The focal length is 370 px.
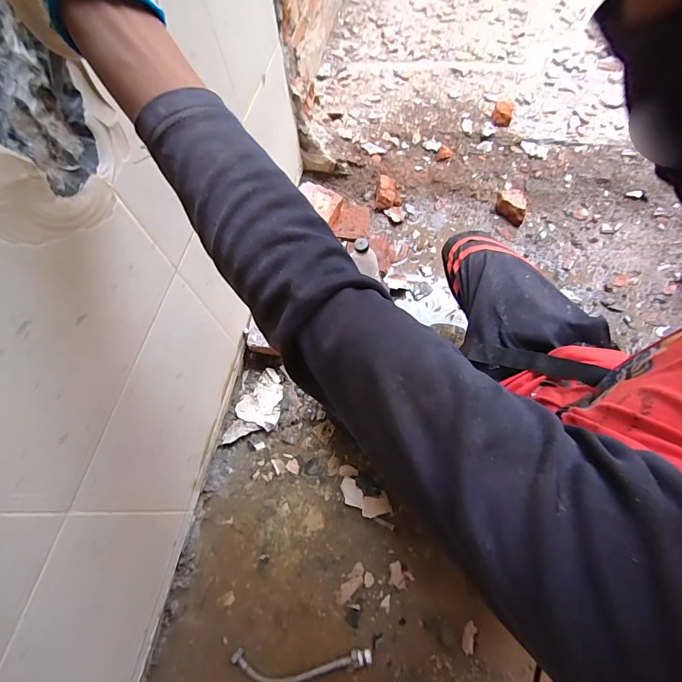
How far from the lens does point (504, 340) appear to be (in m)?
0.60

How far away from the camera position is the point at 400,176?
41.73 inches

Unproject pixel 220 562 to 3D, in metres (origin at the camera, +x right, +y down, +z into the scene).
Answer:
(-0.233, 0.426, 0.711)

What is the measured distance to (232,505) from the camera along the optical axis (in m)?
0.75

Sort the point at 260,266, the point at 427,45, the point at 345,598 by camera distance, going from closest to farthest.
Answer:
the point at 260,266
the point at 345,598
the point at 427,45

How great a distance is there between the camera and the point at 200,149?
0.22 meters

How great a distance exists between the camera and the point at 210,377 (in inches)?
26.78

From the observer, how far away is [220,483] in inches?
29.92

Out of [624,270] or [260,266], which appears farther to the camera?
[624,270]

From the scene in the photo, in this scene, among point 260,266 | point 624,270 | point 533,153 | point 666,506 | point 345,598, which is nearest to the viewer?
point 666,506

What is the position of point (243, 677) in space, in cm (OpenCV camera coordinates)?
(-16.6, 57.1, 62.6)

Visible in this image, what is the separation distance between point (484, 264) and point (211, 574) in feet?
2.51

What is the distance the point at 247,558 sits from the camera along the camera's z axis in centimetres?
71.3

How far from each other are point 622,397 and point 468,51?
147.5cm

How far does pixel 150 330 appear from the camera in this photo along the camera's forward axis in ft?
1.66

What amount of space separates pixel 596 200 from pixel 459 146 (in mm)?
396

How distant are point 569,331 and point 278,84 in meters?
0.80

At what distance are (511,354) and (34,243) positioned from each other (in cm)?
59.7

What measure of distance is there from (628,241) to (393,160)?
2.134 feet

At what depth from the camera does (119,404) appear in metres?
0.47

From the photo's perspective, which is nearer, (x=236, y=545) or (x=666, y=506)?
(x=666, y=506)

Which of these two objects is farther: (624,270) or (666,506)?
(624,270)

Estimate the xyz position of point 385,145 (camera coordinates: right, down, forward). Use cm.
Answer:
(13.1, -57.7, 108.7)
